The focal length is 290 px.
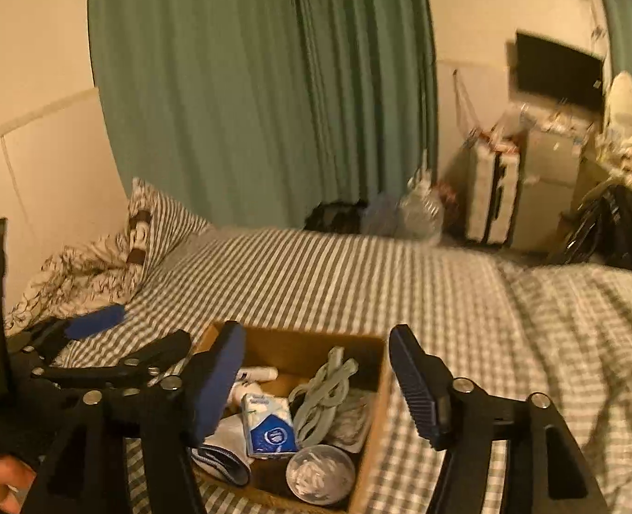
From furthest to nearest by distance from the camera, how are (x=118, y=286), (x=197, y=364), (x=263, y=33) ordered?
(x=263, y=33), (x=118, y=286), (x=197, y=364)

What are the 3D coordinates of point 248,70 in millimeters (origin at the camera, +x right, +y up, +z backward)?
(-342, 934, -1191)

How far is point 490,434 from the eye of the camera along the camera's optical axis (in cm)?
6.1

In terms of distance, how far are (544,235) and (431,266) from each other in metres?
1.487

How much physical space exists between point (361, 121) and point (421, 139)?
1.472 ft

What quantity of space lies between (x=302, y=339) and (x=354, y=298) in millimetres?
176

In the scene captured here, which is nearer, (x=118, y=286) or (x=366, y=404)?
(x=366, y=404)

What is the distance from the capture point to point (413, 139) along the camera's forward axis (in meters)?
1.849

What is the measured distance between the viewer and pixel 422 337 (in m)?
0.384

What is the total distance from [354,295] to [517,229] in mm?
1533

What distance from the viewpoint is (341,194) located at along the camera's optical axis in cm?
228.3

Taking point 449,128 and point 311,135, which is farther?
point 311,135

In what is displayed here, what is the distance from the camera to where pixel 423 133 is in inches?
70.78

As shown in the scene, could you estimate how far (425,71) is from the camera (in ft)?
5.039

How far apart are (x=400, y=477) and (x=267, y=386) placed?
8.35 inches

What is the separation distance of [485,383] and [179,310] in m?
0.532

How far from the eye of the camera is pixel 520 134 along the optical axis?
4.083 ft

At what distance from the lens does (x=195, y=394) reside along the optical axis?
0.083 metres

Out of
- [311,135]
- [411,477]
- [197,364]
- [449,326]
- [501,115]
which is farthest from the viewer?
[311,135]

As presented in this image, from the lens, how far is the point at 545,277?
424 mm

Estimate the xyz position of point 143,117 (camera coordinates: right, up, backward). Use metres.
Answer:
(-0.581, 0.466, -0.753)

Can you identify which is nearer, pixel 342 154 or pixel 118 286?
pixel 118 286

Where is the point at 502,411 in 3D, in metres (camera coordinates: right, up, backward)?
(0.062, -0.052, -0.070)
